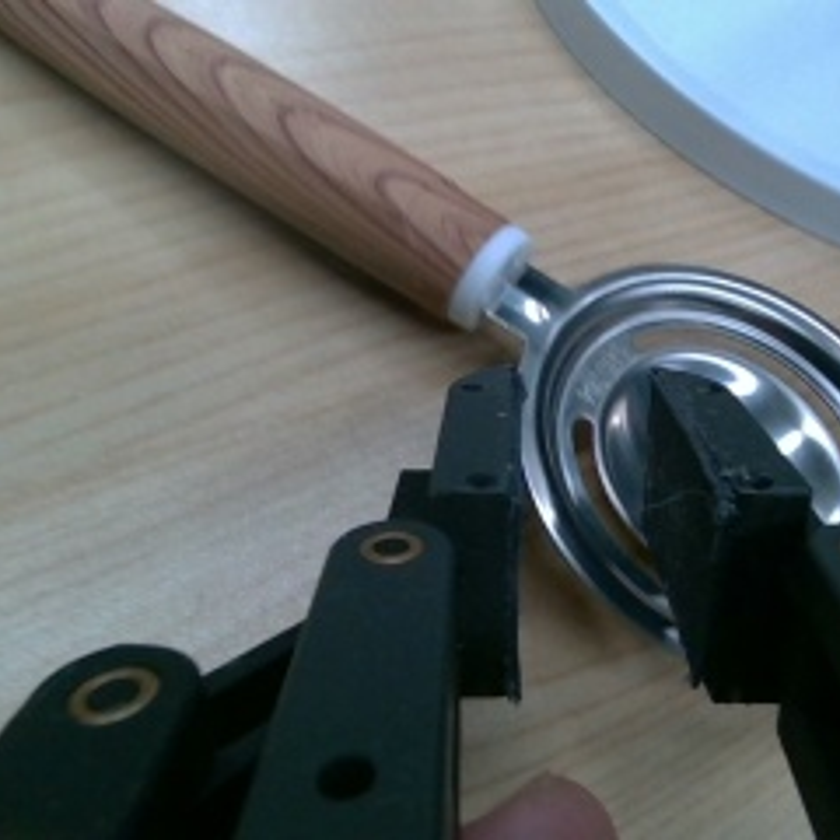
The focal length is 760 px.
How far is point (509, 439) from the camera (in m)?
0.082
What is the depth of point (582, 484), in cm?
9.7
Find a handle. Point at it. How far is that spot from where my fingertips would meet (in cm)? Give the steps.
Where the fingertips would meet: pixel (572, 470), depth ≈ 11.4 cm
Handle: pixel (278, 145), depth ≈ 12.1 cm
Forward = object depth − fingertip depth = 12.1 − 11.4 = 0.7 cm
Right of the fingertips ≈ -4.6 cm
Down from the fingertips ≈ -5.2 cm
Total distance = √(forward² + right² + down²) = √(0.7² + (-4.6)² + (-5.2)²) = 7.0 cm
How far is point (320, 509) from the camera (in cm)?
10.9
